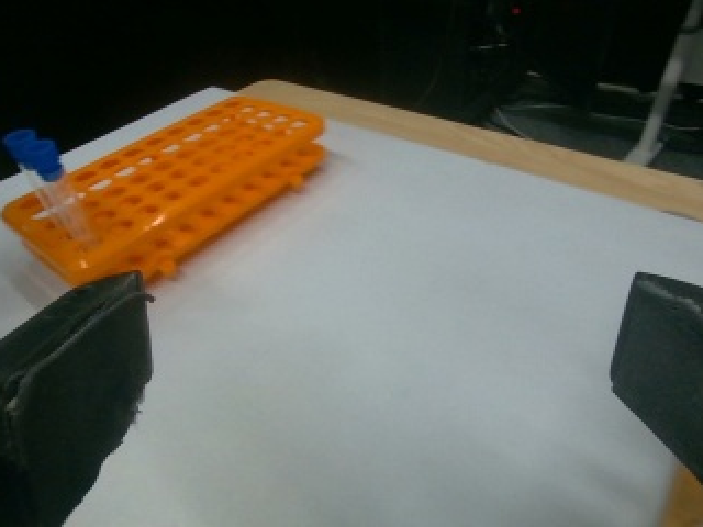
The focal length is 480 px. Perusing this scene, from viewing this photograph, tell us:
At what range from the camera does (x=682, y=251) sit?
329 mm

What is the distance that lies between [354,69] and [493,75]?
1.888ft

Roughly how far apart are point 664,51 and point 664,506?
6.444ft

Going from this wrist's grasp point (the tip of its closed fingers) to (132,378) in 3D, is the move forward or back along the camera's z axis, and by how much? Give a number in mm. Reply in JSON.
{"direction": "back", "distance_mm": 34}

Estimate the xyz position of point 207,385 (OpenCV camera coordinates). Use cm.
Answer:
(-8.3, 7.0, 27.0)

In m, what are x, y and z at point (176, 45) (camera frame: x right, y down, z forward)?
(-0.464, -0.580, 1.238)

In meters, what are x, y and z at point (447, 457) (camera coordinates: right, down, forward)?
(0.046, 0.093, 0.230)

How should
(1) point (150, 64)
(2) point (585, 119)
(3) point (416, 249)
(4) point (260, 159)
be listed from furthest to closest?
1. (2) point (585, 119)
2. (1) point (150, 64)
3. (4) point (260, 159)
4. (3) point (416, 249)

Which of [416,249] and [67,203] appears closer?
[67,203]

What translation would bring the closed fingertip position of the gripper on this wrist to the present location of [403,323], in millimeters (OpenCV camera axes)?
(28, 29, 184)

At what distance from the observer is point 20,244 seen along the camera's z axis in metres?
0.39

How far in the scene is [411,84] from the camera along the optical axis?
1.55 m

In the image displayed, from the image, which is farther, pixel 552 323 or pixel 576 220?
pixel 576 220

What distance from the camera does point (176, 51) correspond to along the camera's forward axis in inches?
48.98

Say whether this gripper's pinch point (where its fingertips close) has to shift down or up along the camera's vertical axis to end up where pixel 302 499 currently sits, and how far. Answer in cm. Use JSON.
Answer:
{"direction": "down", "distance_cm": 10.1}

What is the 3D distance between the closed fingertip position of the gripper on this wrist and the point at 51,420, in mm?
69

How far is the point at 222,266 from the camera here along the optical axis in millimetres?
348

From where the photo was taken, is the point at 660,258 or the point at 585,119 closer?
the point at 660,258

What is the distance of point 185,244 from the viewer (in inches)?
13.42

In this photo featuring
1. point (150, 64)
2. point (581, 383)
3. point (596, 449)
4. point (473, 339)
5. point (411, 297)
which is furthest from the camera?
point (150, 64)

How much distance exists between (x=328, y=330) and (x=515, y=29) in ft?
6.45

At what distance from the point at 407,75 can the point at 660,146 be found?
0.85 m

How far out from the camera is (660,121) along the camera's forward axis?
148.7 cm

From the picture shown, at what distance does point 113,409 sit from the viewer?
73 mm

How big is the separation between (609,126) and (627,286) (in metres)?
1.71

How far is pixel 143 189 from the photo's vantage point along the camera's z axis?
34.7cm

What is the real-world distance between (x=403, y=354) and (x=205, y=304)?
0.454ft
